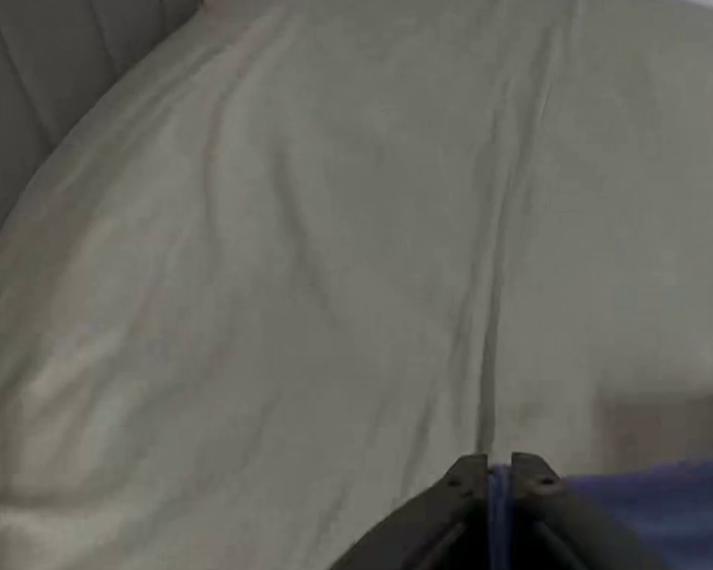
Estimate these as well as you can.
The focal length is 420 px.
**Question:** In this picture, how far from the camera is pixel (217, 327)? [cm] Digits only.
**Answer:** 25.7

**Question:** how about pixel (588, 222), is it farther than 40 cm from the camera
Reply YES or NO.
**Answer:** NO

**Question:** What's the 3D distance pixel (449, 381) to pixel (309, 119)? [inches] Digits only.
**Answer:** 10.3

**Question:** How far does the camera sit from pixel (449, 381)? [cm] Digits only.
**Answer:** 21.0

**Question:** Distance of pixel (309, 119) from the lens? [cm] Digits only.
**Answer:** 35.7

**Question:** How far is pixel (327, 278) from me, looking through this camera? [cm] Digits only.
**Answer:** 25.9

